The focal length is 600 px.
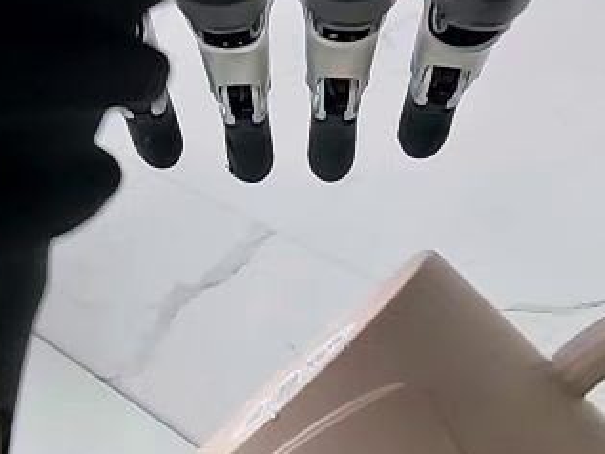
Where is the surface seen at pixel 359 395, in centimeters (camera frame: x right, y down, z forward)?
(1.0, 2.9, 10.4)

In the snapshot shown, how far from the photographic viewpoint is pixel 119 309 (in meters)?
1.243

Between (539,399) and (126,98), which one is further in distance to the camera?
(539,399)

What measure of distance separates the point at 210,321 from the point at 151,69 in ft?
3.602

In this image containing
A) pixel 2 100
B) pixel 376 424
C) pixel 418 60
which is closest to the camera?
pixel 2 100

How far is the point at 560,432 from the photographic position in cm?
10.5

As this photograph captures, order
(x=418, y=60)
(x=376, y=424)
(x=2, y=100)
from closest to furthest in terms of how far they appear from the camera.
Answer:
(x=2, y=100) < (x=376, y=424) < (x=418, y=60)

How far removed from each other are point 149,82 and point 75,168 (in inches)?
0.60

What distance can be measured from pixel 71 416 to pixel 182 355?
23.2 centimetres

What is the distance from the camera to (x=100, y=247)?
1.227m

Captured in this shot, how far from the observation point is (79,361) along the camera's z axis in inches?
52.41

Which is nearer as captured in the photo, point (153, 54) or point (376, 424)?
point (153, 54)

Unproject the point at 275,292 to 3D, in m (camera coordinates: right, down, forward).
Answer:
(-0.047, 0.116, 1.052)

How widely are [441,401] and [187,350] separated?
1127 millimetres

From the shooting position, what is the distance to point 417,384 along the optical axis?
0.103 meters

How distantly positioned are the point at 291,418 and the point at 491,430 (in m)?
0.034

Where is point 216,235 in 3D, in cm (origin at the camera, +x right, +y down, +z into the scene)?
(-15.6, 1.6, 108.5)

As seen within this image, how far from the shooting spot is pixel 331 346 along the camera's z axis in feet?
0.377

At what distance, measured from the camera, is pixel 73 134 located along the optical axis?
60 mm

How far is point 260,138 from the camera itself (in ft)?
0.565

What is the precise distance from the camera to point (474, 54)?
0.139 metres

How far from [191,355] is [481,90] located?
2.357 feet
